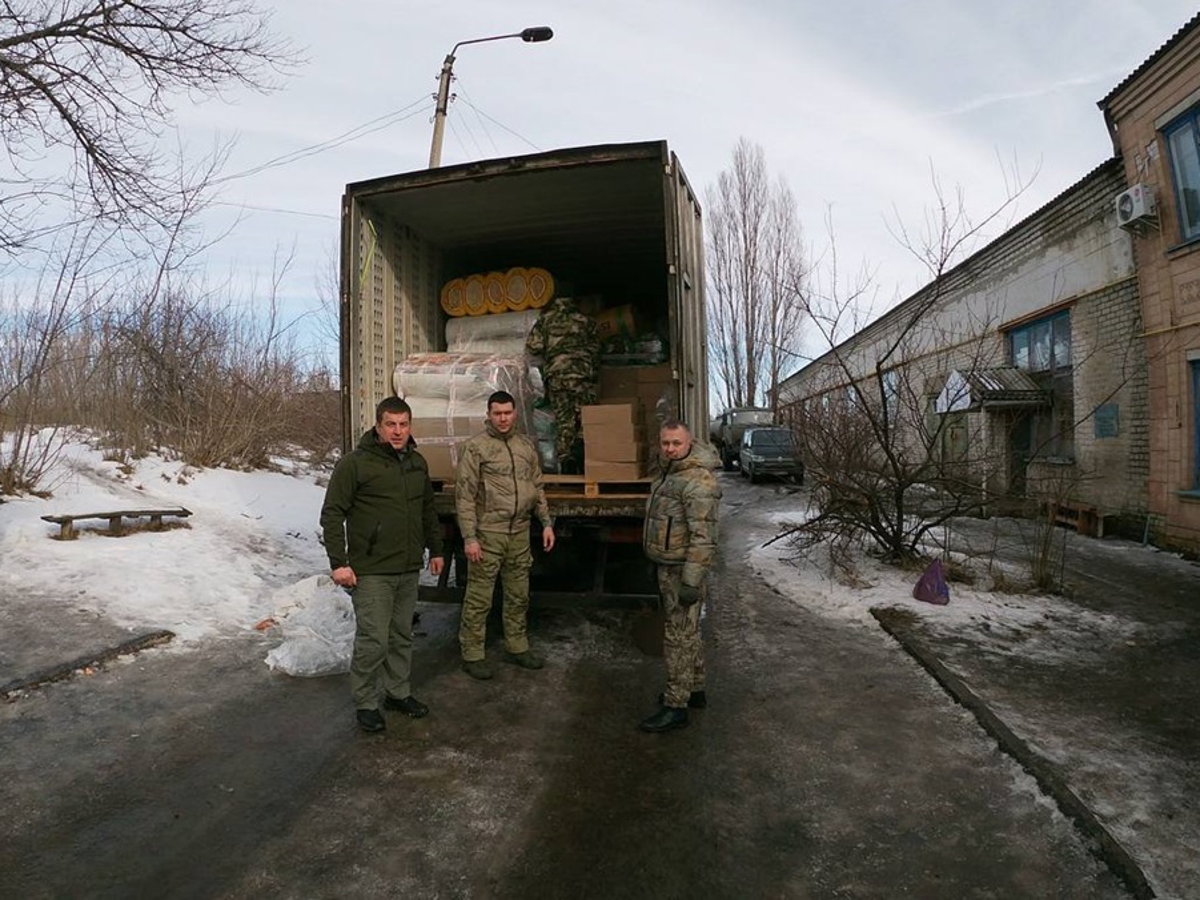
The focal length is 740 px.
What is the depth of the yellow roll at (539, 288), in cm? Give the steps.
Edges: (539, 267), (539, 309)
Physical size ≈ 38.8 cm
Apparent size = 309 - 267 = 42 px
Distance = focal length · physical size / apparent size = 740 · 38.8 / 42 = 683.6 cm
